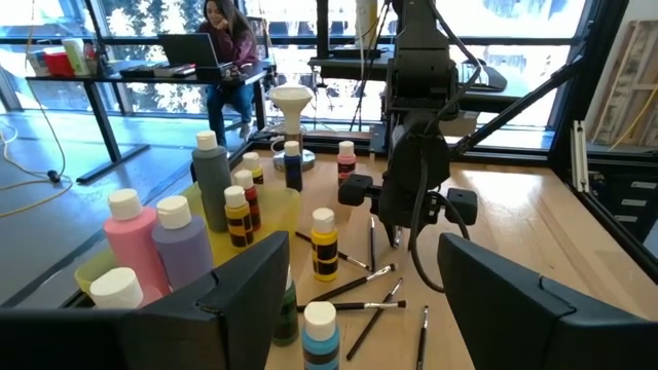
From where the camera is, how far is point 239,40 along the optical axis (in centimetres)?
245.4

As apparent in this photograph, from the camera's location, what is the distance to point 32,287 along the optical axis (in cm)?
157.7

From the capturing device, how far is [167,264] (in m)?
0.321

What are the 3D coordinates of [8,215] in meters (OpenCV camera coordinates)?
(-2.082, 0.174, 2.122)

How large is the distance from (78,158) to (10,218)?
0.900m

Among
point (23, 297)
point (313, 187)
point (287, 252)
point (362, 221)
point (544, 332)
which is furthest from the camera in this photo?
point (23, 297)

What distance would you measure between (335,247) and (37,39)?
14.482ft

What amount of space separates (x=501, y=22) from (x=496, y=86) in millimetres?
2417

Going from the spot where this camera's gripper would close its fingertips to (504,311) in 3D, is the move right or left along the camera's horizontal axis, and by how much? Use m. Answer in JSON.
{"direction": "right", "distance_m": 0.027}

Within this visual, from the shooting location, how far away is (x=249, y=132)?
290.4 centimetres

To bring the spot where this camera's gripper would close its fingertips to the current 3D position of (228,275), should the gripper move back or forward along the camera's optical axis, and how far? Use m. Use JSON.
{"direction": "back", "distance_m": 0.037}

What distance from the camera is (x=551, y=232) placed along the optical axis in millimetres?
540

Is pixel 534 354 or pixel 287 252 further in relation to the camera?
pixel 287 252

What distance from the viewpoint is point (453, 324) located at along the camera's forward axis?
387mm

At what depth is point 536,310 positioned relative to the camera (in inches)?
2.45

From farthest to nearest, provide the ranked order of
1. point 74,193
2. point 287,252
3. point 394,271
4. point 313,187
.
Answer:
1. point 74,193
2. point 313,187
3. point 394,271
4. point 287,252

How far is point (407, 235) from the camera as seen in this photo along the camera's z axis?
0.539 m

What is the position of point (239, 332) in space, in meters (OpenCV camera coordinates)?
(-0.019, 0.029, 0.066)

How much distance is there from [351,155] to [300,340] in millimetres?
350

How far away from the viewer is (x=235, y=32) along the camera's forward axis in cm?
244.8

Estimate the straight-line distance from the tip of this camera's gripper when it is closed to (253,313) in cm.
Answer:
4.6

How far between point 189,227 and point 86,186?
8.899 ft

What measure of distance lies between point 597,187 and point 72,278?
2.126m

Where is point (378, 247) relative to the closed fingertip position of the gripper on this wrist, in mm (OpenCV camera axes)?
(62, 71, 402)

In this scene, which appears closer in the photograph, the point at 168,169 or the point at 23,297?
the point at 23,297

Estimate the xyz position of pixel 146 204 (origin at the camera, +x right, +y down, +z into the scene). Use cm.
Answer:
(-124.7, 10.6, 222.3)

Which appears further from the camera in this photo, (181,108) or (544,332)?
(181,108)
